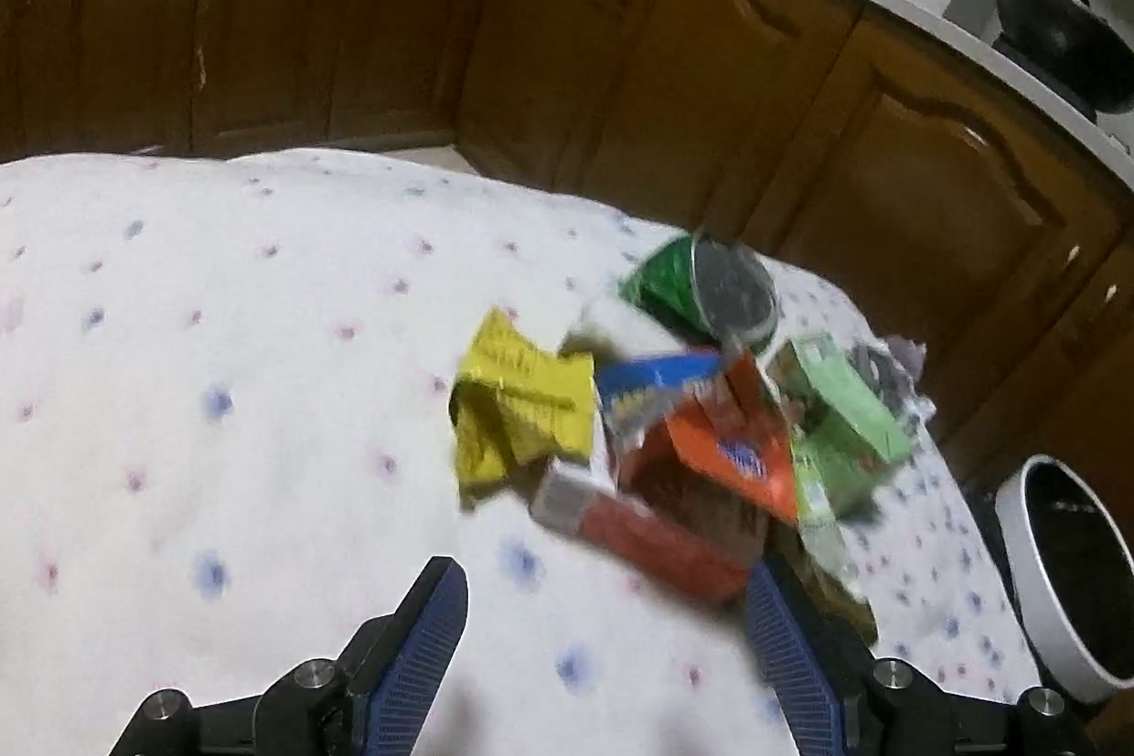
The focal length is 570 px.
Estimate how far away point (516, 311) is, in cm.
27.7
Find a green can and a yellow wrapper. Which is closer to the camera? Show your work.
Green can: at (703, 287), depth ≈ 21.4 cm
Yellow wrapper: at (520, 406), depth ≈ 19.0 cm
Compare the depths: 19.0 < 21.4
Answer: yellow wrapper
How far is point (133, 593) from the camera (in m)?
0.130
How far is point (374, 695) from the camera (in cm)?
7.1
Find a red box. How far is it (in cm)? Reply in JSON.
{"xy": [639, 543], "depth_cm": 19.9}
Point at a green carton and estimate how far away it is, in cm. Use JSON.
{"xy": [850, 415], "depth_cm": 24.9}
